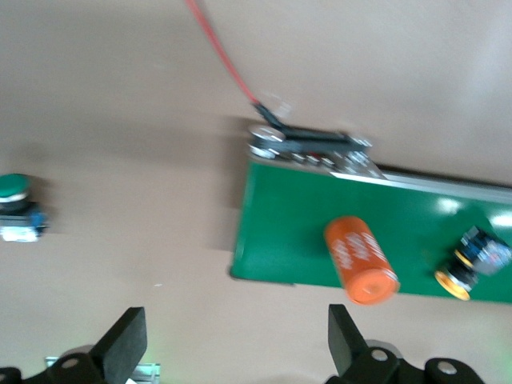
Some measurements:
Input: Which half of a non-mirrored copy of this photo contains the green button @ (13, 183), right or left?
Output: Left
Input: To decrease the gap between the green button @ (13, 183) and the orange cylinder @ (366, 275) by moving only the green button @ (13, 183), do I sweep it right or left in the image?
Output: Right
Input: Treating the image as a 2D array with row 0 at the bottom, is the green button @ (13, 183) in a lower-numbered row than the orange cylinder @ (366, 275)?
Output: No
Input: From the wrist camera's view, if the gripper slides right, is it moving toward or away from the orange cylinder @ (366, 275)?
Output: Toward
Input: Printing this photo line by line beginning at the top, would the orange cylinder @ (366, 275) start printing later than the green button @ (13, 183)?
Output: Yes
